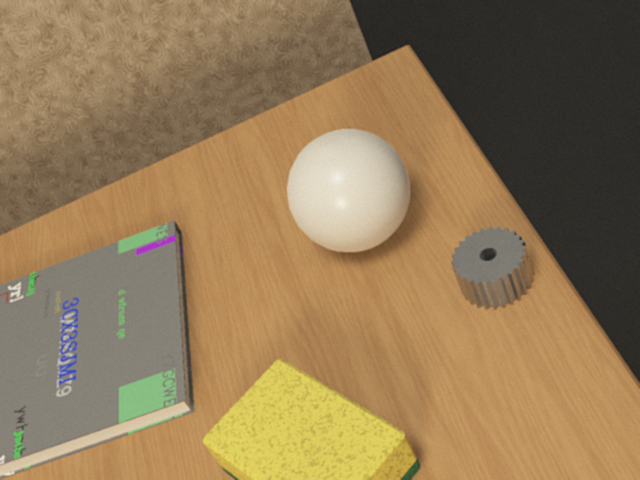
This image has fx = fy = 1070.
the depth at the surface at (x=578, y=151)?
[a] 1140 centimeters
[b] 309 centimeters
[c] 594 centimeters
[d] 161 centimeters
d
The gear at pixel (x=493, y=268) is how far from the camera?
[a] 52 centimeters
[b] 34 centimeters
a
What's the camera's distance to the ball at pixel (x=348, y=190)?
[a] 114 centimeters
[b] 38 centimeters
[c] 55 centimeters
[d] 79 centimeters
c
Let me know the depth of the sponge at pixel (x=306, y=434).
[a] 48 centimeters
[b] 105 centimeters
a
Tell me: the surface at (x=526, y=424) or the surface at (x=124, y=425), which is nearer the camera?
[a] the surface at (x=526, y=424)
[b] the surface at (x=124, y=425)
a
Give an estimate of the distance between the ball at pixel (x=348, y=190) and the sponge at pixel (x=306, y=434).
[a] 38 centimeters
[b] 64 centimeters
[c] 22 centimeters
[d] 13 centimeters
d
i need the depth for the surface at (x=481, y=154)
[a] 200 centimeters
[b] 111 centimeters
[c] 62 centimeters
c
